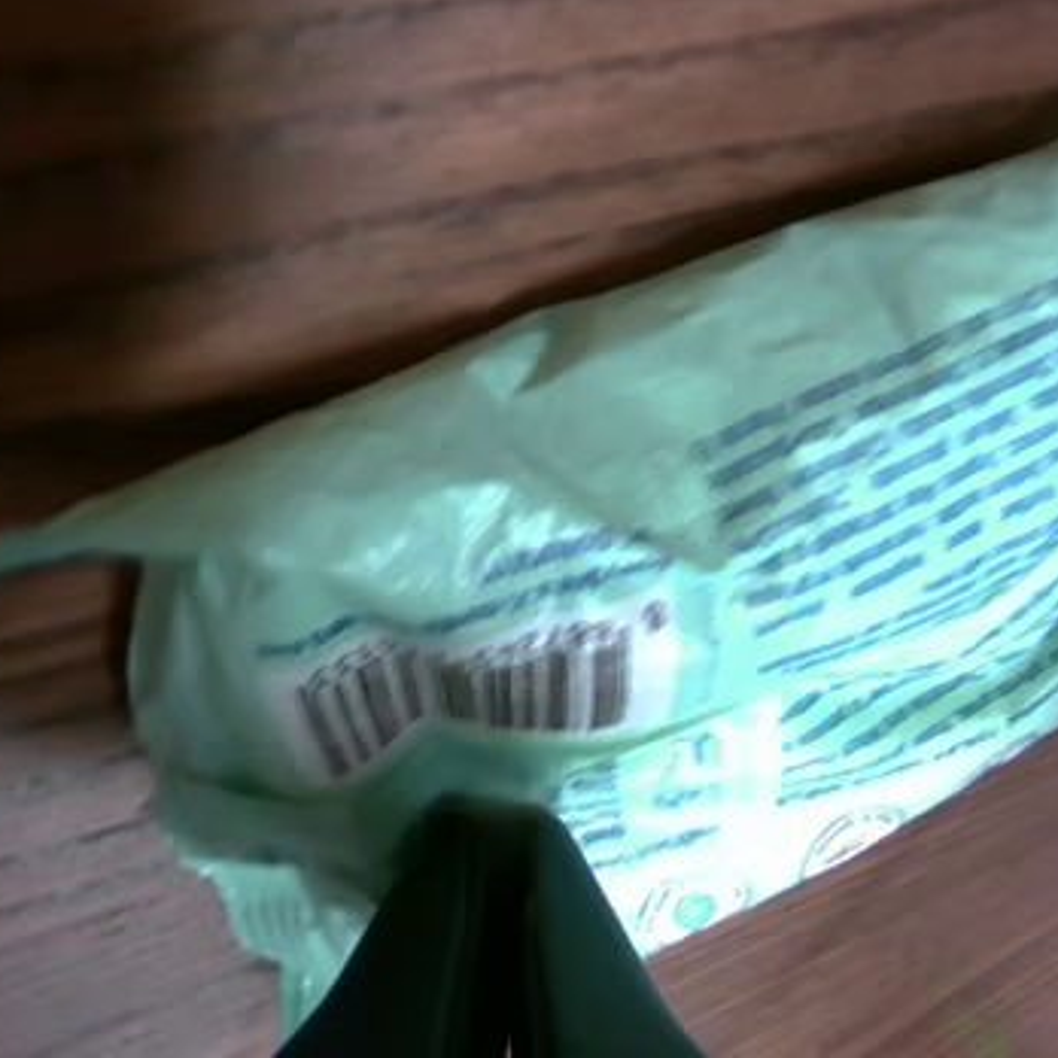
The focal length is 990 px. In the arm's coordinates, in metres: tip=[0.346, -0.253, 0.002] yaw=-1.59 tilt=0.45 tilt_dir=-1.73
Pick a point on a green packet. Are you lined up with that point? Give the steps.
Green packet: pixel (649, 573)
Spot straight below the gripper: (431, 775)
Offset right in the image ~ 0.008 m
Offset up in the image ~ 0.038 m
Image right, in the arm's axes = (cos(yaw), sin(yaw)) = (cos(-1.59), sin(-1.59)) = (-0.019, -1.000)
Image up, in the arm's axes = (-sin(yaw), cos(yaw)) = (1.000, -0.019)
Move = offset right * image right + offset up * image up = 0.008 * (-0.019, -1.000) + 0.038 * (1.000, -0.019) = (0.038, -0.009) m
Goal = tip + move = (0.346, -0.253) + (0.038, -0.009) = (0.384, -0.262) m
Length of the move = sqrt(0.038**2 + (-0.009)**2) = 0.039 m
Lined up (within 0.02 m)? 0.039 >= 0.02, so no
